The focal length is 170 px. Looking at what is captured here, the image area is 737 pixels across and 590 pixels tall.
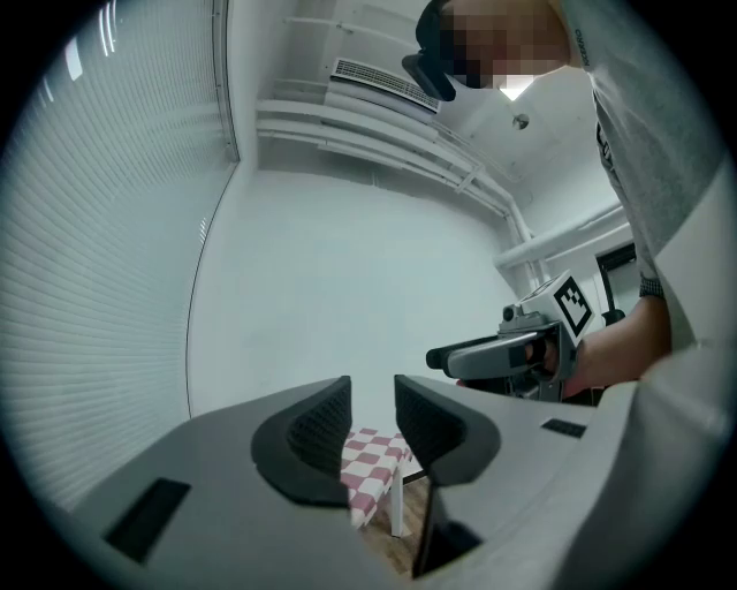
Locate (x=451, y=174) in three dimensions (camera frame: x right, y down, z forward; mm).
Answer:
(837, -1210, 1478)

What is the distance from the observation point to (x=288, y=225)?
113.7 cm

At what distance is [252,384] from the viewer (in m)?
0.814

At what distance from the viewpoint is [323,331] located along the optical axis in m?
1.041

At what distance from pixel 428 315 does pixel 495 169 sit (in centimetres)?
215.0

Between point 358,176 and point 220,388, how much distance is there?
1990 mm

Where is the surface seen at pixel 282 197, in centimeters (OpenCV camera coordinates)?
(-68.2, -74.5, 117.6)

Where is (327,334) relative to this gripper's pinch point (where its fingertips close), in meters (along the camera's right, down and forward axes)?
(-0.271, 0.208, 0.934)

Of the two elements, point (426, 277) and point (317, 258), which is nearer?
point (317, 258)

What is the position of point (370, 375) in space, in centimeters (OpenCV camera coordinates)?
(0.1, 53.6, 106.4)

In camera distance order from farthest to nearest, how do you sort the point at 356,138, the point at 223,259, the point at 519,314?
the point at 356,138 → the point at 223,259 → the point at 519,314

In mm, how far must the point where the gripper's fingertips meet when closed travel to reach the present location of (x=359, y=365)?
1039

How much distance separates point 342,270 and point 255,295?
0.592 m

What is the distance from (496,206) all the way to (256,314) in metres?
2.822

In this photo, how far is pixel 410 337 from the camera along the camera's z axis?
4.055 feet

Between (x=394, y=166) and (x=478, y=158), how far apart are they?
1156 millimetres

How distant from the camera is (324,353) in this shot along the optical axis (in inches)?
39.61

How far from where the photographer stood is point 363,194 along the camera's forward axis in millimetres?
1456

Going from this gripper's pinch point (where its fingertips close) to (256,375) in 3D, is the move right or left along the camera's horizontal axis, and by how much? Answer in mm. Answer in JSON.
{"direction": "left", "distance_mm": 660}

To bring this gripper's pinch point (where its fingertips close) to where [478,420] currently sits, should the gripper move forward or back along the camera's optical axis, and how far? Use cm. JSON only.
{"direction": "back", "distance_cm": 5.7}

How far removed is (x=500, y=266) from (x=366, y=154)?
202.9 centimetres

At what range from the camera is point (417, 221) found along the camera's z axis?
1.593 metres

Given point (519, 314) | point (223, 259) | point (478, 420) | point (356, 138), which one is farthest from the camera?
point (356, 138)

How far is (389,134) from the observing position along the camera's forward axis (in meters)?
1.108

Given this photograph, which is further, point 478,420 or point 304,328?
point 304,328

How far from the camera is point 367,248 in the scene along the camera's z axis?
1311 mm
